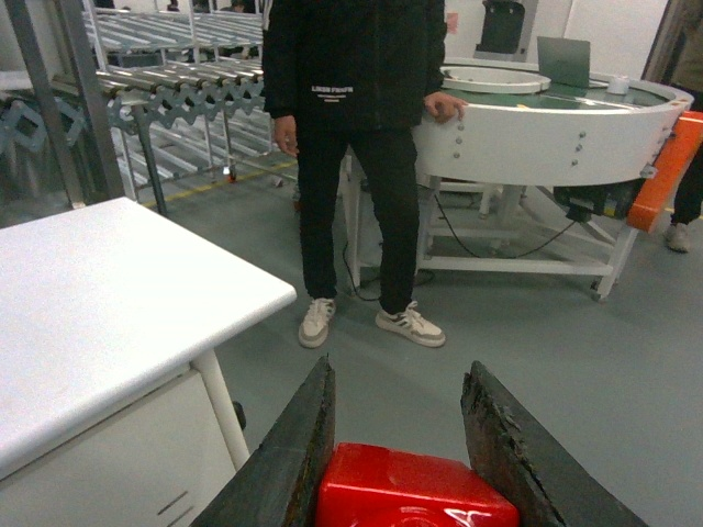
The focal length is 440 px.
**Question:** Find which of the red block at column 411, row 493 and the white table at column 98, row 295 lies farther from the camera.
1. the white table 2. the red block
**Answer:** 1

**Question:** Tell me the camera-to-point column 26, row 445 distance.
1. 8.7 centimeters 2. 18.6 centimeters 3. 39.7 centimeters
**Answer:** 3

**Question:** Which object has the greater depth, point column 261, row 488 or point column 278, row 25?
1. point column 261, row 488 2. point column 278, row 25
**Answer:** 2

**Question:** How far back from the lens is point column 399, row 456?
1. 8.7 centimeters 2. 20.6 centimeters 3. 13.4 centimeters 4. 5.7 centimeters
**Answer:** 1

